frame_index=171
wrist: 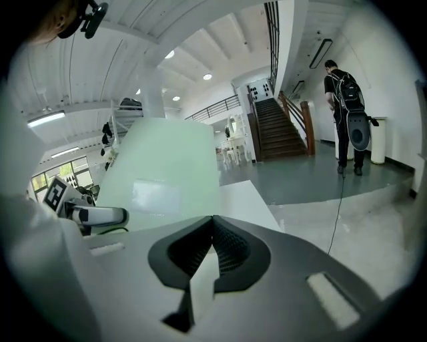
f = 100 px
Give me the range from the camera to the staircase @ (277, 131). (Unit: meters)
2.93 metres.
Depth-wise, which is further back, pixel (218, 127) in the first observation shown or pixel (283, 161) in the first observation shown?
Pixel (218, 127) in the first observation shown.
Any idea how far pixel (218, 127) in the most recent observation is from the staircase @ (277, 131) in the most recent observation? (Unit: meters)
5.65 metres.
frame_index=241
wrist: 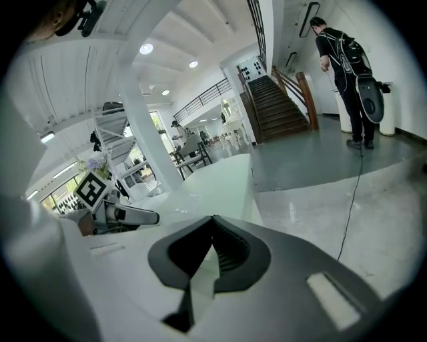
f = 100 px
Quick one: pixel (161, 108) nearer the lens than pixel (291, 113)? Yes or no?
No.
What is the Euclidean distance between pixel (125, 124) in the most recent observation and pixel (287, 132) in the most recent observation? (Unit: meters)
3.44 metres.
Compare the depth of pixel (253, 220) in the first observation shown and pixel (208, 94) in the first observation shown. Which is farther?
Pixel (208, 94) in the first observation shown.
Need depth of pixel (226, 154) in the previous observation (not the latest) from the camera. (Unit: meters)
3.64 metres.
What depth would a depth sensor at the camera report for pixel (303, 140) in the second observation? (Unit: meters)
1.46 metres.
